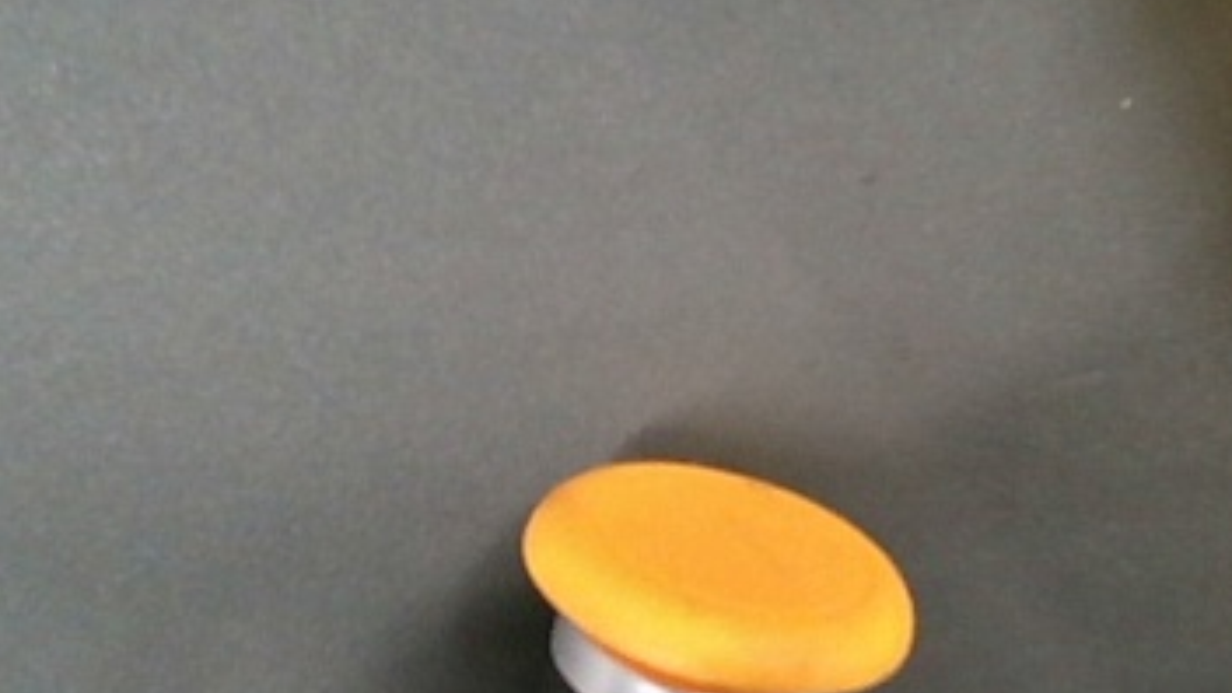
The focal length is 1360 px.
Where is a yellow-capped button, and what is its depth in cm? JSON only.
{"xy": [726, 586], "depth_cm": 12.2}
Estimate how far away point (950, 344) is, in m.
0.147
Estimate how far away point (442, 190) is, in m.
0.139
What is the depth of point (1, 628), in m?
0.149
